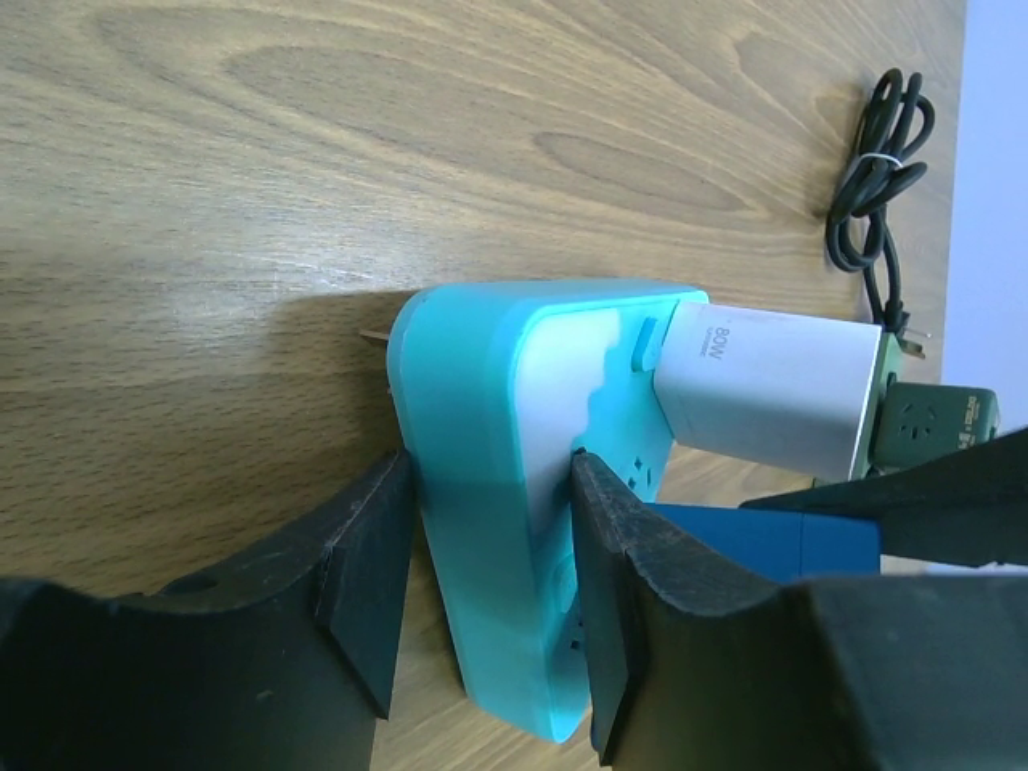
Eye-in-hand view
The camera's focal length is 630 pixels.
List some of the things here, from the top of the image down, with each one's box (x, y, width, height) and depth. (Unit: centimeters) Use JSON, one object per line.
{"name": "black coiled power cord", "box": [826, 69, 109, 286], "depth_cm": 41.4}
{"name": "white power adapter", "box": [655, 304, 228, 178], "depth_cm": 16.3}

